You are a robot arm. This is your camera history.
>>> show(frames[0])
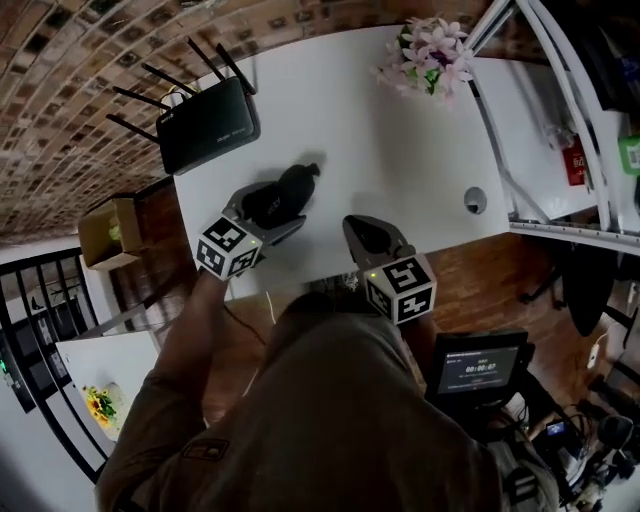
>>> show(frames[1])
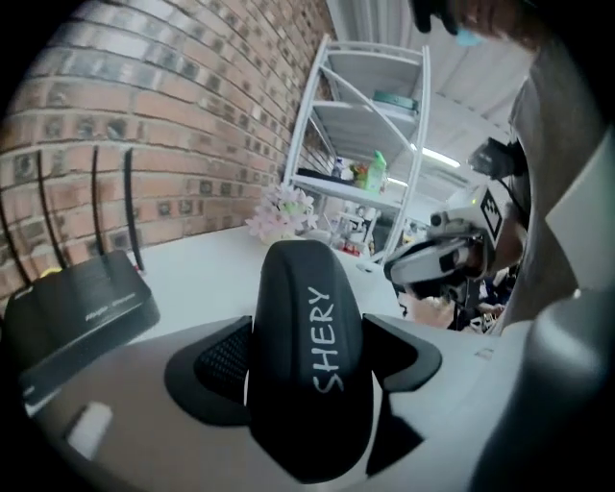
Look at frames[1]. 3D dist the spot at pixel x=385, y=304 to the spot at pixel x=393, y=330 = 278 mm
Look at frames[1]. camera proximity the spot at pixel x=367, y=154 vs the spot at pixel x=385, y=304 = The spot at pixel x=385, y=304
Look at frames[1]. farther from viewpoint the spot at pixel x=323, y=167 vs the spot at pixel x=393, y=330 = The spot at pixel x=323, y=167
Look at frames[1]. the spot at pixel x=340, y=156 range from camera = 1274 mm
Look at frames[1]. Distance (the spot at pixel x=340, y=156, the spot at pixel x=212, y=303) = 1527 mm
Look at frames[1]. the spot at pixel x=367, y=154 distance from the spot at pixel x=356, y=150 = 100 mm
